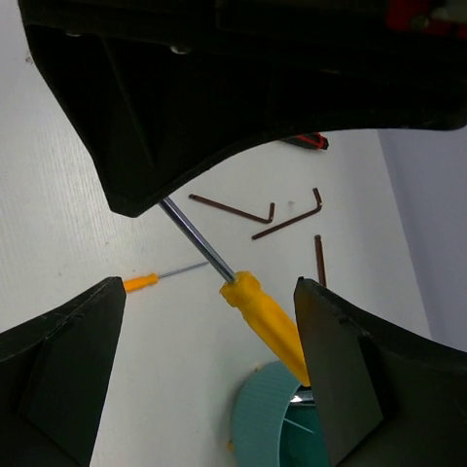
Q: Please say which way the small orange screwdriver seen at column 139, row 282 must be moved horizontally for it to be centred in this photo.
A: right
Q: Which way do you shift the gripper sideways to widen the gap between it and the yellow-handled screwdriver seen at column 265, row 316?
A: left
Q: Does the small orange screwdriver seen at column 139, row 282 lie farther from the camera than the yellow-handled screwdriver seen at column 265, row 316, or closer to it?
A: farther
